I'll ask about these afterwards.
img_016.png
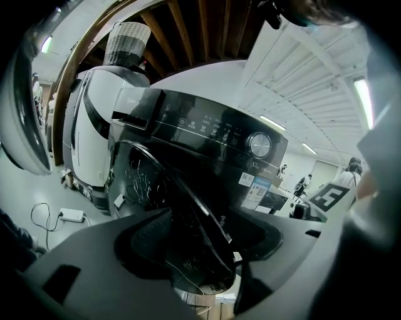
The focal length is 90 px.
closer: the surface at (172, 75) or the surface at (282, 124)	the surface at (172, 75)
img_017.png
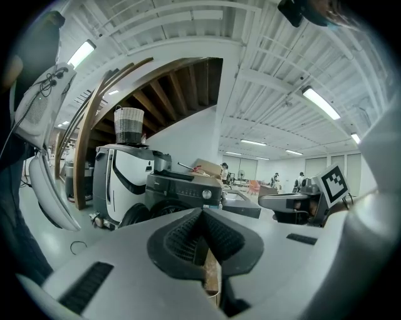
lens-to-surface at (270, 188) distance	12.3 ft
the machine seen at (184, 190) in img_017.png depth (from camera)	2.2 ft
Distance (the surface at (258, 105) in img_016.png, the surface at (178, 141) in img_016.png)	12.3 ft
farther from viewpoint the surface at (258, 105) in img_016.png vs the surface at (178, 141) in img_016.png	the surface at (258, 105) in img_016.png
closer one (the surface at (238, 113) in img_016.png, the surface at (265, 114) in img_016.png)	the surface at (238, 113) in img_016.png
